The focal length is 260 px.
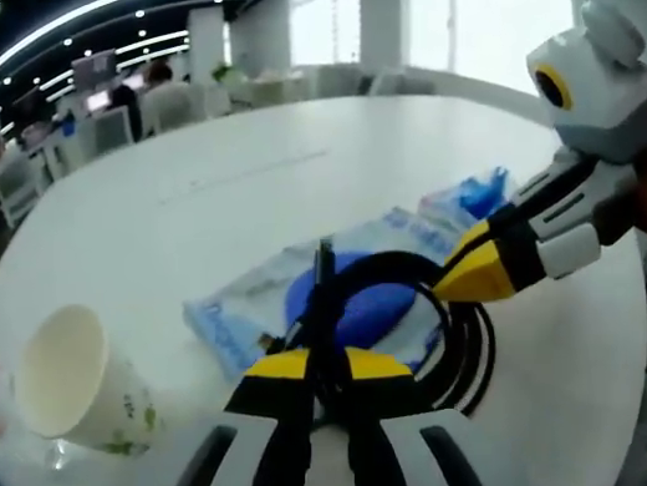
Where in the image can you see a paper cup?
(74,381)

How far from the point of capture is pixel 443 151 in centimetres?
47.0

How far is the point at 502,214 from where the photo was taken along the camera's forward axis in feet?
0.452

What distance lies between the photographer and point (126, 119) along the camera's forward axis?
138.3 cm

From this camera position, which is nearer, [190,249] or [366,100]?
[190,249]

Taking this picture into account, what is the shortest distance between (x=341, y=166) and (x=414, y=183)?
117 mm

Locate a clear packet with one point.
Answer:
[240, 305]

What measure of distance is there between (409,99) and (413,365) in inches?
53.24

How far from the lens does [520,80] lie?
136.4 cm

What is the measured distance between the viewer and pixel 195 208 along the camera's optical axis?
313 mm

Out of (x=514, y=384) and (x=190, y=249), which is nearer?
(x=514, y=384)

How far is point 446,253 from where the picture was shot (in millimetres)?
211

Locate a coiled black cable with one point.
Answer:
(464, 334)

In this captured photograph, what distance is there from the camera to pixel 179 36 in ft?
11.605

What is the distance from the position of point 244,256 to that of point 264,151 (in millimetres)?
301

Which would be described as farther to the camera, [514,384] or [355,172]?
[355,172]

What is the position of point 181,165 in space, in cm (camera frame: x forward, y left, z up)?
(45.6, 28.5, 15.4)

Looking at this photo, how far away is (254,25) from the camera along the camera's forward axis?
3.890m

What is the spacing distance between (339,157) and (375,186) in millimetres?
121

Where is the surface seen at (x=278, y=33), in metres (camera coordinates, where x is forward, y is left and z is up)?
(3.474, 0.799, 3.637)
